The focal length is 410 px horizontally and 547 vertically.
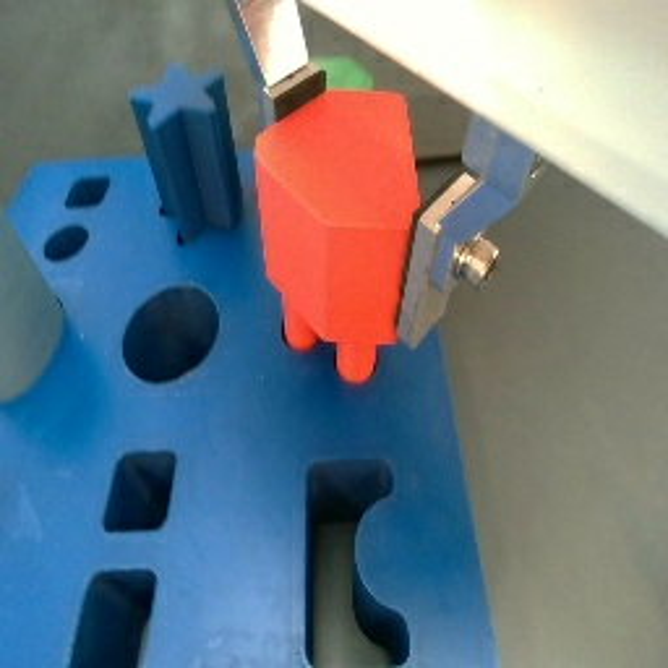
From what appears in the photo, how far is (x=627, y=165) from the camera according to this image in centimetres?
6.2

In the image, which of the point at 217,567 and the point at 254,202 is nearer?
the point at 217,567

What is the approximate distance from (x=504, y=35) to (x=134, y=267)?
0.182 metres

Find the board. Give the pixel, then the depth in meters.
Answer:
(236, 562), 0.132 meters

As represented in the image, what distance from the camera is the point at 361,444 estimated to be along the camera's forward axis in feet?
0.494

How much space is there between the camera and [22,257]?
15.8 cm

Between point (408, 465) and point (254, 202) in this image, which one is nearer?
point (408, 465)

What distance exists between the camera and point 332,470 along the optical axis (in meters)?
0.151

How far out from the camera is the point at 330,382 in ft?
0.539

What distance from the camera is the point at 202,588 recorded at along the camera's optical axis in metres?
0.128

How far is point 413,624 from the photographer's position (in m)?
0.121

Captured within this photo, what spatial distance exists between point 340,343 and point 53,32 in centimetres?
29.7

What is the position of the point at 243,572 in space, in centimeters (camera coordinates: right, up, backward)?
(-2.6, -5.7, -13.0)

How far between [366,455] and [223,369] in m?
0.065

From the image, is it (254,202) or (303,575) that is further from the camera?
(254,202)

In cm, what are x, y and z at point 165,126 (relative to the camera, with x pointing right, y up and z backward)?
(-6.8, 6.7, -17.2)

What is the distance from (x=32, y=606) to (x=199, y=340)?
11.1cm

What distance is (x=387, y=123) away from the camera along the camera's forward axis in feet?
0.448
